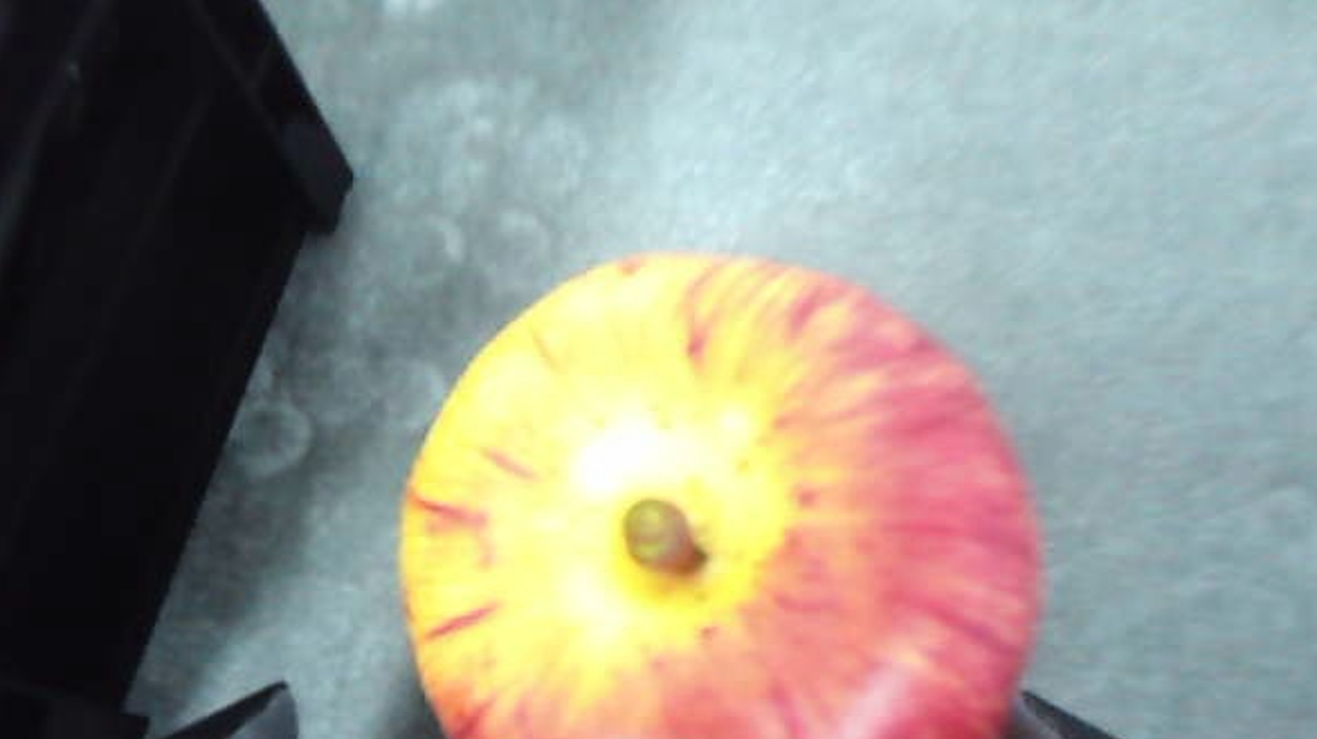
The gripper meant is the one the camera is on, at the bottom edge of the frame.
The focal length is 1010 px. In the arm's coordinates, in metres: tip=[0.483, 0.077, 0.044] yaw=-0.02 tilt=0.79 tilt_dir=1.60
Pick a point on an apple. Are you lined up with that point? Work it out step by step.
Apple: pixel (722, 569)
Spot straight below the gripper: (657, 711)
Gap right in the picture ≈ 0.008 m
Gap up in the picture ≈ 0.005 m
Picture right, in the arm's axes = (cos(yaw), sin(yaw)) = (cos(-0.02), sin(-0.02)) = (1.000, -0.020)
Picture up, in the arm's axes = (-sin(yaw), cos(yaw)) = (0.020, 1.000)
Move = gap right × picture right + gap up × picture up = 0.008 × (1.000, -0.020) + 0.005 × (0.020, 1.000) = (0.008, 0.005) m
New position = tip + move = (0.483, 0.077) + (0.008, 0.005) = (0.491, 0.082) m
Distance to move = √(0.008² + 0.005²) = 0.009 m
Lined up (within 0.02 m)? 0.009 < 0.02, so yes
